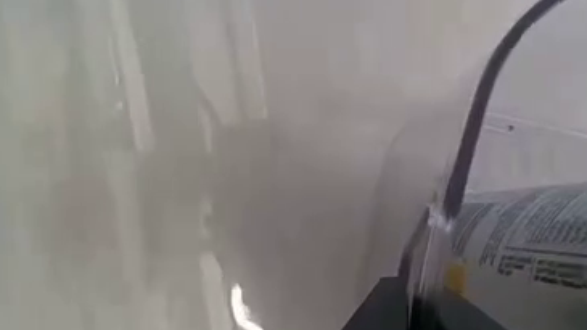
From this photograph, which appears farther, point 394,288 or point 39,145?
point 39,145

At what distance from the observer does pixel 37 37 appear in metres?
0.185

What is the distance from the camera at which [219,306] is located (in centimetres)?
18.7

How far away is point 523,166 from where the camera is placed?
0.191 metres

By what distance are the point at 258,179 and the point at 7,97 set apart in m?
0.085

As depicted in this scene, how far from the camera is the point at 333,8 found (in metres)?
0.189

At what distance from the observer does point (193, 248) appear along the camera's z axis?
0.614 ft

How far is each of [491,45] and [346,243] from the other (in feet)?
0.300

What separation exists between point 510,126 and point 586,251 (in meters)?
0.111

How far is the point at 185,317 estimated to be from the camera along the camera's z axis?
7.36 inches

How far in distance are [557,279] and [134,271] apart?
0.465 ft

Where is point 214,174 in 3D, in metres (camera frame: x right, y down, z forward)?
(-0.027, 0.004, 0.187)

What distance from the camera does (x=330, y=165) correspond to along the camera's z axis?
0.189 metres

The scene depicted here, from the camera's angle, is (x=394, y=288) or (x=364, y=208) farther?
(x=364, y=208)

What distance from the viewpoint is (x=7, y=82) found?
7.28 inches

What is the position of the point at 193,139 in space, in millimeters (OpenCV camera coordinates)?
(-33, -8, 187)

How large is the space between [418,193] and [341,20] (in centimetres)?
6.8

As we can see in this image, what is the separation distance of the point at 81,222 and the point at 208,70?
6.8 centimetres

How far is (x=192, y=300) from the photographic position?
0.187m

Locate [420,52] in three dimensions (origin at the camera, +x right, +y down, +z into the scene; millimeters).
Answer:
(47, -41, 190)

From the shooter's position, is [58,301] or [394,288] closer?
[394,288]
